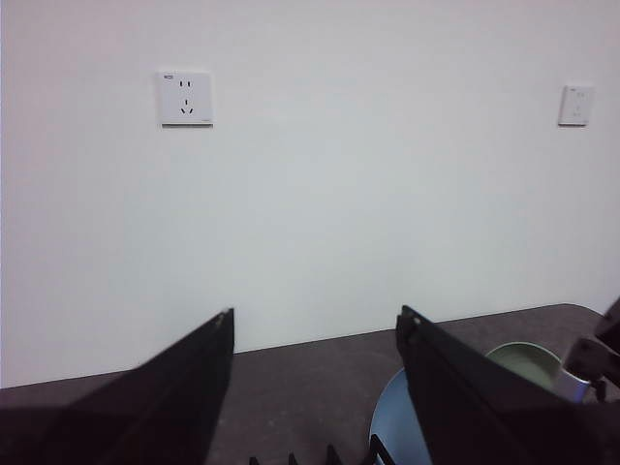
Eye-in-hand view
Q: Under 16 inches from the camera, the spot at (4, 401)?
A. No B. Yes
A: A
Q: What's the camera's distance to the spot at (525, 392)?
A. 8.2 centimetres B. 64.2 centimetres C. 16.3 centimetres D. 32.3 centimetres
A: A
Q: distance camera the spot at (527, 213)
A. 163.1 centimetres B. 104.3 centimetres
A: B
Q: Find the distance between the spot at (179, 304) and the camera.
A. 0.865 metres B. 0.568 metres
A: A
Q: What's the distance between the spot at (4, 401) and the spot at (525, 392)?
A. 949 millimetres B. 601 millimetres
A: A
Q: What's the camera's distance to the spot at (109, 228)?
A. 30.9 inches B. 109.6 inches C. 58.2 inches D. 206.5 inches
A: A
